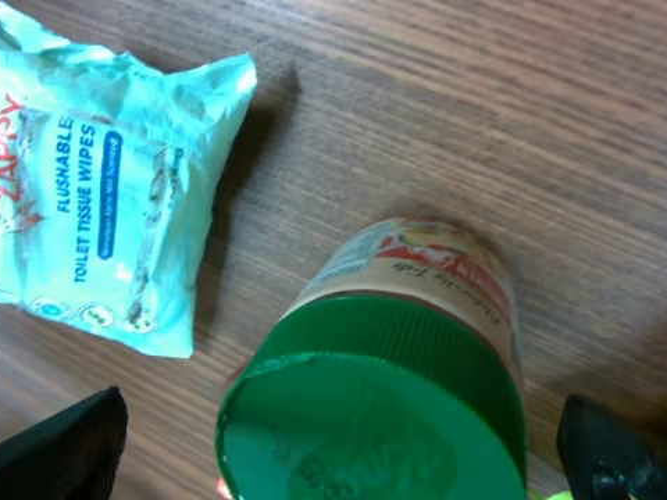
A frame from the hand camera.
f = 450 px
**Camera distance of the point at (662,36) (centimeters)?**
11.5 cm

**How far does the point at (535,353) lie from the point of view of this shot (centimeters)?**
15.8 cm

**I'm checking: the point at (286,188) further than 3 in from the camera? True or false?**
true

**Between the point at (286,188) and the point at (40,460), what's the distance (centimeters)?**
11.4 cm

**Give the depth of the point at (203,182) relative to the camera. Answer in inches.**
5.9 in

